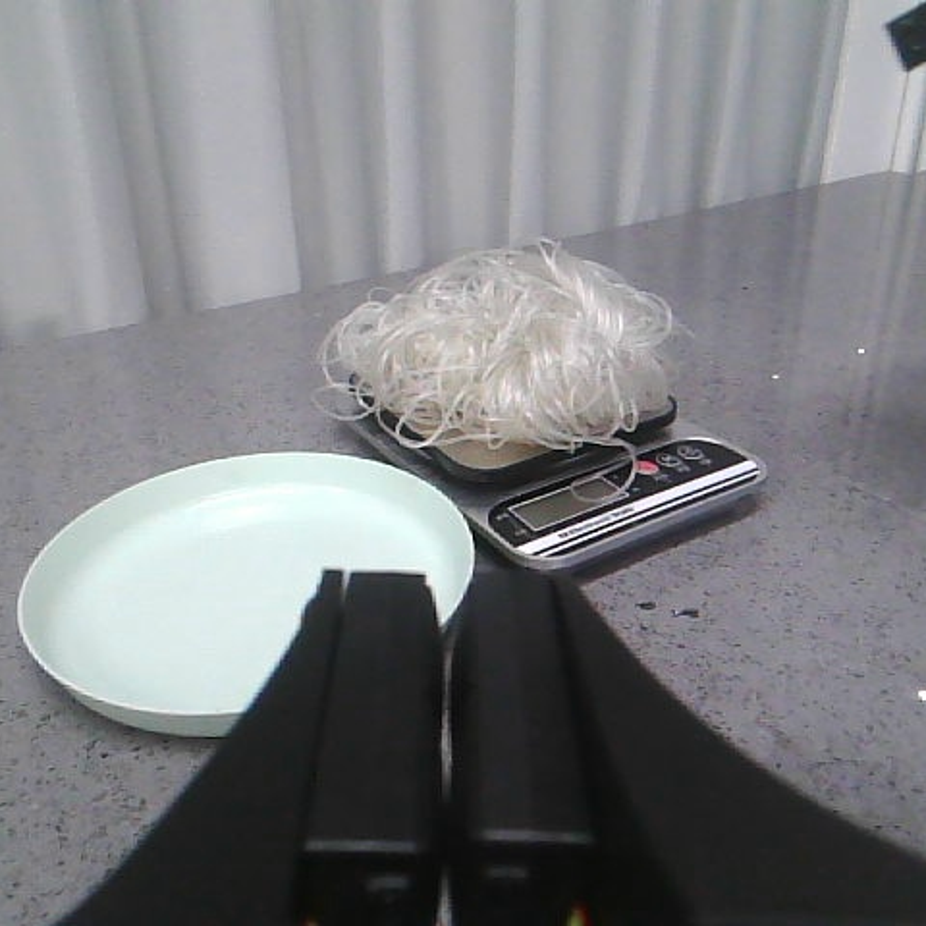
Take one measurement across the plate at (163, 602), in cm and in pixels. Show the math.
Actual span ≈ 17.7 cm
Edges: (51, 674), (428, 482)
Span in the image = √((428 − 51)² + (674 − 482)²) = 423 px
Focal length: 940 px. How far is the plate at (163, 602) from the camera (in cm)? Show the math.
Depth = focal length × actual span / span in the image = 940 × 17.7 / 423 = 39.3 cm
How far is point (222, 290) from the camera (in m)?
0.77
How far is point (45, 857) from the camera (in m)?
0.29
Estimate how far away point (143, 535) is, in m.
0.44
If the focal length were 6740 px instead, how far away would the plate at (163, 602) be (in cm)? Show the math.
Depth = focal length × actual span / span in the image = 6740 × 17.7 / 423 = 282.0 cm
